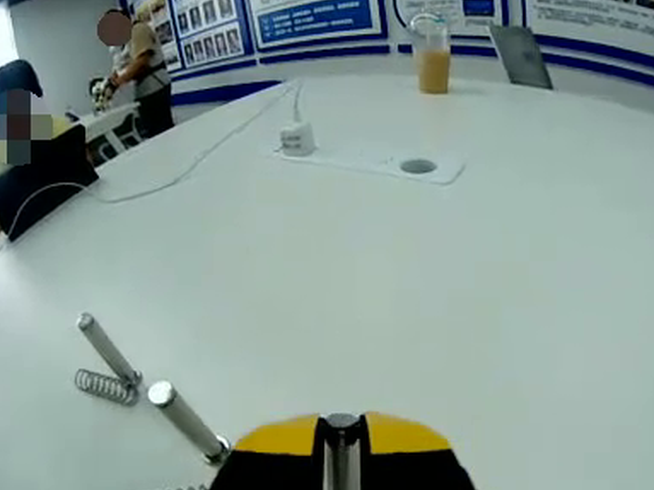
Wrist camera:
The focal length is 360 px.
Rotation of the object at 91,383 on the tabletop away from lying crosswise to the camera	9 degrees
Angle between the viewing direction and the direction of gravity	56 degrees
